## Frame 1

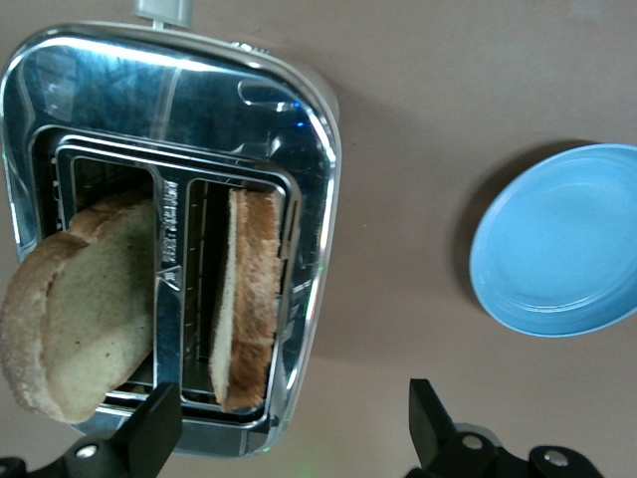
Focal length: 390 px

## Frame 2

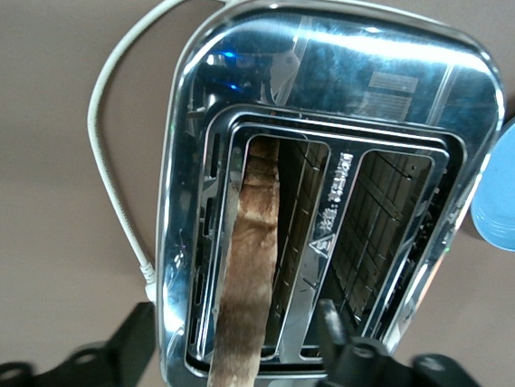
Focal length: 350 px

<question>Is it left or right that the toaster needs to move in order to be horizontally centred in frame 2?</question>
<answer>left</answer>
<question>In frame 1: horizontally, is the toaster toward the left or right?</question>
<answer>left</answer>
